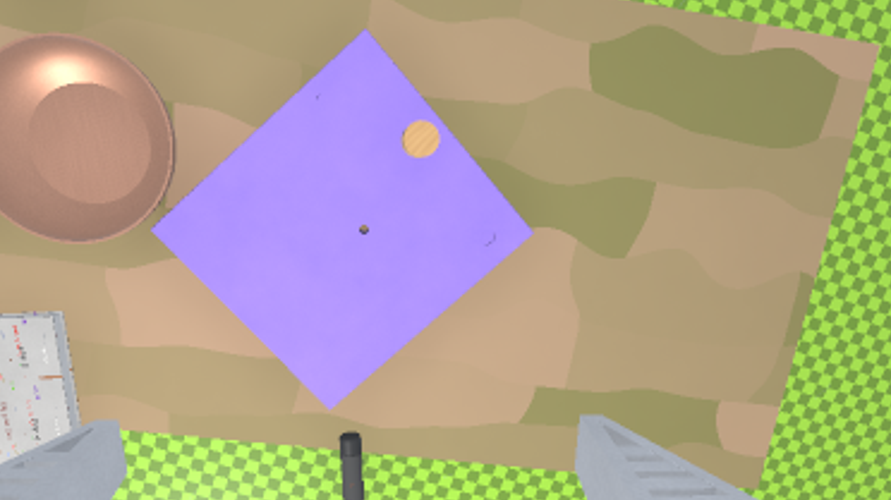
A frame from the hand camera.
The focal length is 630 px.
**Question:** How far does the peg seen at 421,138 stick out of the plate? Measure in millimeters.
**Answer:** 26

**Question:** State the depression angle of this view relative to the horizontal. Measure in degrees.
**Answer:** 80

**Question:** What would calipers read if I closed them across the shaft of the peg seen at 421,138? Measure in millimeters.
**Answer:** 21

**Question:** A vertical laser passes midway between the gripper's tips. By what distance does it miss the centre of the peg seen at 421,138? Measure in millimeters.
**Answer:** 79

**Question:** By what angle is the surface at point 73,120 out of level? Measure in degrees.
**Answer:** 0

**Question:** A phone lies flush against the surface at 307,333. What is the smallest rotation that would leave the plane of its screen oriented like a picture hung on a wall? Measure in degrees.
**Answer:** 90

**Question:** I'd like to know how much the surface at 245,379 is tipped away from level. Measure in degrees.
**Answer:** 0

